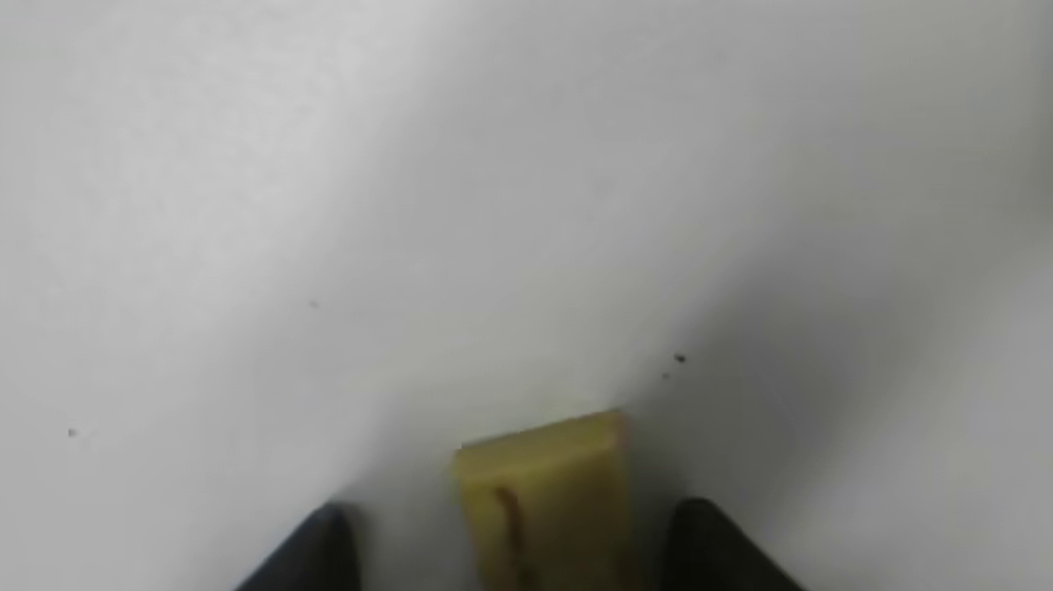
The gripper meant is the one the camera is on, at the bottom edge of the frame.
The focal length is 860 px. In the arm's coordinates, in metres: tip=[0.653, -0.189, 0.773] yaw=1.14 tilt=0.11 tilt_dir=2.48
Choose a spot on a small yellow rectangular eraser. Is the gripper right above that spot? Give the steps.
Small yellow rectangular eraser: at (553, 549)
Spot straight below the gripper: (513, 569)
Error right in the image ≈ 0.005 m
Error up in the image ≈ 0.009 m
Image right, in the arm's axes = (cos(yaw), sin(yaw)) = (cos(1.14), sin(1.14)) = (0.418, 0.909)
Image up, in the arm's axes = (-sin(yaw), cos(yaw)) = (-0.909, 0.418)
Move = error right × image right + error up × image up = 0.005 × (0.418, 0.909) + 0.009 × (-0.909, 0.418) = (-0.006, 0.008) m
Target = tip + move = (0.653, -0.189) + (-0.006, 0.008) = (0.647, -0.181) m
Distance to move = √((-0.006)² + 0.008²) = 0.010 m
Lined up (within 0.02 m)? 0.010 < 0.02, so yes
